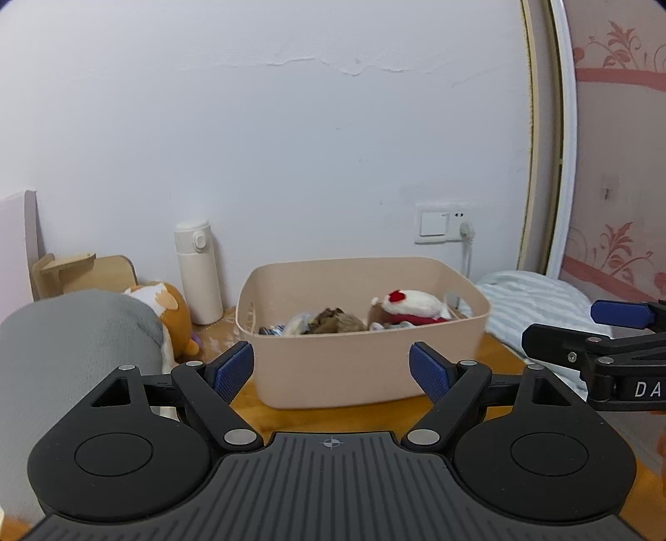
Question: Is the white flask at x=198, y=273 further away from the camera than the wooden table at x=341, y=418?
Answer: Yes

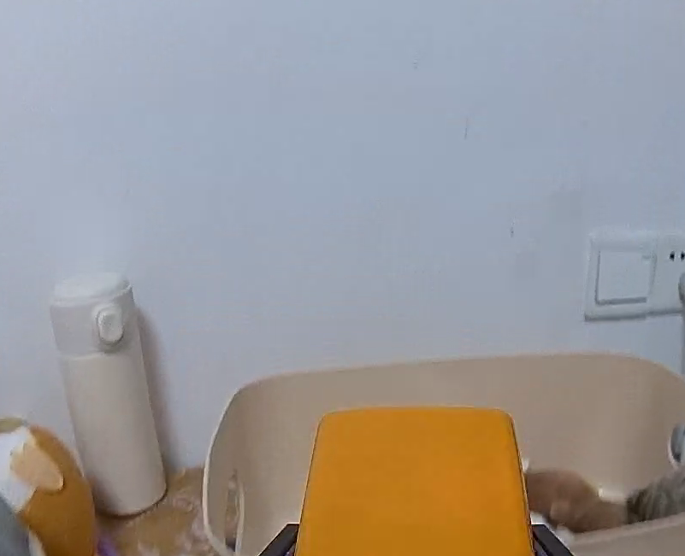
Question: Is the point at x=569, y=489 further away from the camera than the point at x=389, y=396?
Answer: No

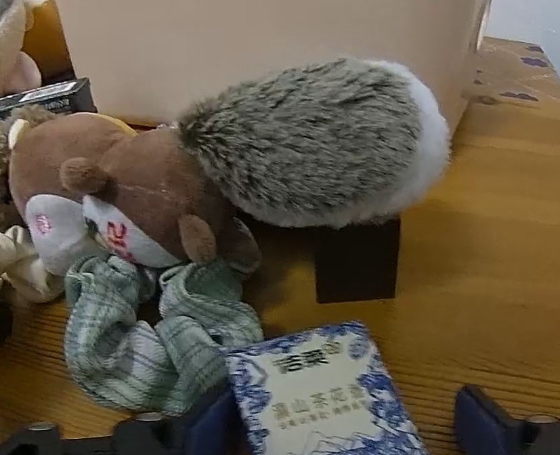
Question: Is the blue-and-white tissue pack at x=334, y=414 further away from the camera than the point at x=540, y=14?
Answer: No

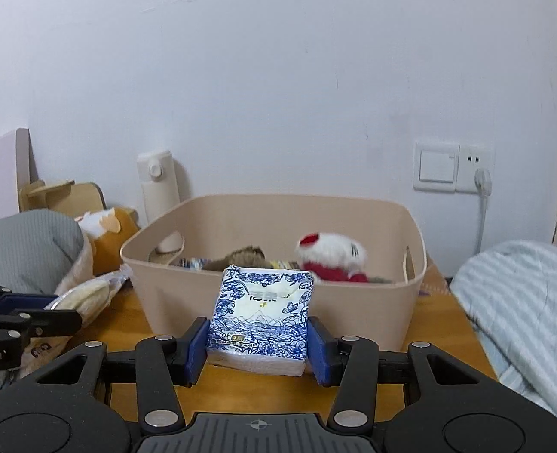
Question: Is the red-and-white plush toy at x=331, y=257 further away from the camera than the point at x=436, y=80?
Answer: No

